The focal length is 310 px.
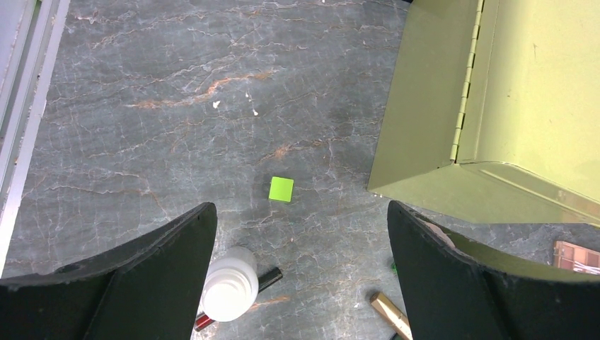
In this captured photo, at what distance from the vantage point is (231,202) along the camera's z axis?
350 mm

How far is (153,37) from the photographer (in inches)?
14.52

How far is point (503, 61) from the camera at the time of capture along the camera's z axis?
202mm

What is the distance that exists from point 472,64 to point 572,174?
0.326 feet

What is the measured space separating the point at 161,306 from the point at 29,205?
0.334 meters

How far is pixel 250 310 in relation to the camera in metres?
0.334

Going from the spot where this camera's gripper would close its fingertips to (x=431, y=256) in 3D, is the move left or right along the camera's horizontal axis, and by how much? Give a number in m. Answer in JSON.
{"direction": "right", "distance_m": 0.042}

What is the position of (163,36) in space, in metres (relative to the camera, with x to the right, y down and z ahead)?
(-0.172, -0.164, 0.371)

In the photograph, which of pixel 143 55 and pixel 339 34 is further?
pixel 339 34

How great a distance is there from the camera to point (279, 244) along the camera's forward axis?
351mm

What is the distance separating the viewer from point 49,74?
344mm

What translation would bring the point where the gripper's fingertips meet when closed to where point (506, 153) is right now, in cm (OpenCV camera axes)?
(12.6, -2.9, 3.7)

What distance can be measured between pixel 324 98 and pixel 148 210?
245 mm

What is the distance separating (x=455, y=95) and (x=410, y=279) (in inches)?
6.67

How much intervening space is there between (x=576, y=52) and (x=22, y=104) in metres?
0.530

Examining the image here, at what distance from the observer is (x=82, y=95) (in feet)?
1.130

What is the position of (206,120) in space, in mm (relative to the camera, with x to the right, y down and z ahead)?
(-117, -60, 362)

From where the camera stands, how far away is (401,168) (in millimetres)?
294

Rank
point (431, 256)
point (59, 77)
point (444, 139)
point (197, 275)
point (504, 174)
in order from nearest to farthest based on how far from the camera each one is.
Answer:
point (431, 256), point (197, 275), point (504, 174), point (444, 139), point (59, 77)

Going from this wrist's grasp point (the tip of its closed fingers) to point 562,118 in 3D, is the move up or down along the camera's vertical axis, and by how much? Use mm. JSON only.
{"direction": "up", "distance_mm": 53}

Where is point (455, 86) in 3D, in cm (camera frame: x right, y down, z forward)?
(11.7, -6.6, 23.7)

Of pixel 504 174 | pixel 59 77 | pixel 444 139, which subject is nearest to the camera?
pixel 504 174

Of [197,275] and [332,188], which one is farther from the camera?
[332,188]

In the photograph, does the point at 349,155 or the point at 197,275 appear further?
the point at 349,155

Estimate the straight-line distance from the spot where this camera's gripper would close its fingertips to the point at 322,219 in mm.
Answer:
219

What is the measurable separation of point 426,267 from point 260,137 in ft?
0.959

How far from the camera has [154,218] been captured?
335 mm
